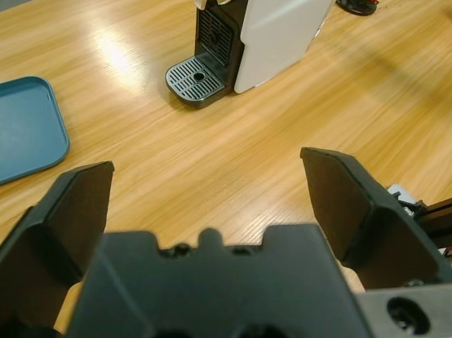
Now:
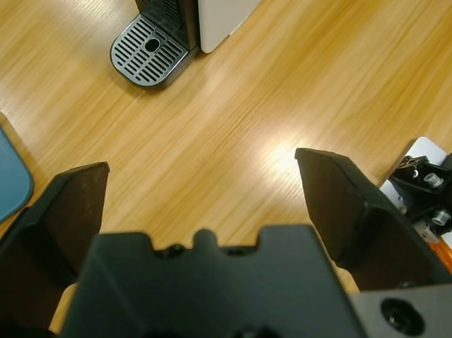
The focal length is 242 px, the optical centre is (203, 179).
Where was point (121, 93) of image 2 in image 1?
[164, 104]
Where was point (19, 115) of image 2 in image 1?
[75, 99]
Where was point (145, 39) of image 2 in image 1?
[194, 72]
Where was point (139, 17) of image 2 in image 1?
[193, 57]
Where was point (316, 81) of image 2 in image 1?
[315, 131]
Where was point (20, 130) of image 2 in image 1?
[71, 110]
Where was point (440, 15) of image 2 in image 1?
[409, 107]
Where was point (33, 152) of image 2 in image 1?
[77, 128]
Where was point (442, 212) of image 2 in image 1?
hidden
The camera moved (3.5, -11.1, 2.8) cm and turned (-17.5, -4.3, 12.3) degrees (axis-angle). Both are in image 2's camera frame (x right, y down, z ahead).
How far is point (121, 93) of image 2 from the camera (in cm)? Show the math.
In image 1: (164, 104)
Lens distortion: small
Without the rotation = (164, 104) rotated by (17.5, 4.3, -12.3) degrees = (152, 24)
Shift in y = 24 − 93 = -69 px
Pixels from centre = 24 − 179 = -155 px
Depth = (focal length × move down − pixels from centre × move ahead) ÷ shift = (242 × (-11.1) − (-155) × 2.8) ÷ (-69) = (-2686.2 − (-434)) ÷ (-69) = -2252.2 ÷ (-69) = 32.6 cm
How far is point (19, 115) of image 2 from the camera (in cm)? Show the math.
In image 1: (75, 99)
Lens distortion: small
Without the rotation = (75, 99) rotated by (17.5, 4.3, -12.3) degrees = (58, 44)
Shift in y = 44 − 115 = -71 px
Pixels from centre = 44 − 179 = -135 px
Depth = (focal length × move down − pixels from centre × move ahead) ÷ shift = (242 × (-11.1) − (-135) × 2.8) ÷ (-71) = (-2686.2 − (-378)) ÷ (-71) = -2308.2 ÷ (-71) = 32.5 cm
